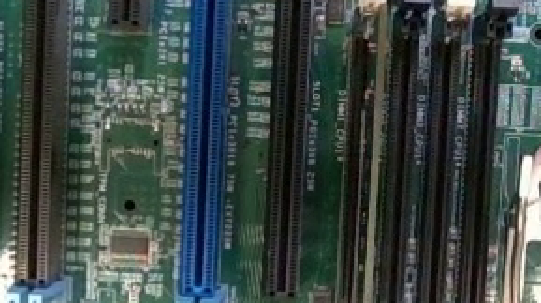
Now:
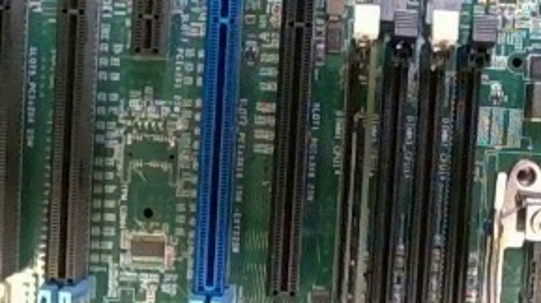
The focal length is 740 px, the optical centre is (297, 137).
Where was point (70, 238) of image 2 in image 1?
[41, 234]
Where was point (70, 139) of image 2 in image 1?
[40, 123]
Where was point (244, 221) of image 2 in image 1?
[237, 214]
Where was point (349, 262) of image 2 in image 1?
[354, 259]
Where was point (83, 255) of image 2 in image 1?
[57, 253]
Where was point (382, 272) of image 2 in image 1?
[392, 269]
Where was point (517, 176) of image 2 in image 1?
out of view
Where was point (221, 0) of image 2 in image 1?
out of view
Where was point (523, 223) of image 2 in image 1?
out of view
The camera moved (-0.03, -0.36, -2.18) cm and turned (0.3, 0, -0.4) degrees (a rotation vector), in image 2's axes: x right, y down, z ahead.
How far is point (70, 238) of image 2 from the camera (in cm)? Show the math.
In image 1: (41, 234)
Lens distortion: small
Without the rotation = (41, 234) rotated by (-0.3, 0, 0.4) degrees = (40, 236)
Disparity in x = 40 − 70 = -30 px
Pixels from centre = 40 − 297 = -257 px
Depth = (focal length × move right − pixels from centre × move ahead) ÷ disparity = (740 × (-0.03) − (-257) × (-2.18)) ÷ (-30) = (-22.2 − 560.26) ÷ (-30) = -582.46 ÷ (-30) = 19.4 cm
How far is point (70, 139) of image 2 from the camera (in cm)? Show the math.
In image 1: (40, 123)
Lens distortion: small
Without the rotation = (40, 123) rotated by (-0.3, 0, 0.4) degrees = (40, 125)
Disparity in x = 40 − 70 = -30 px
Pixels from centre = 40 − 297 = -257 px
Depth = (focal length × move right − pixels from centre × move ahead) ÷ disparity = (740 × (-0.03) − (-257) × (-2.18)) ÷ (-30) = (-22.2 − 560.26) ÷ (-30) = -582.46 ÷ (-30) = 19.4 cm
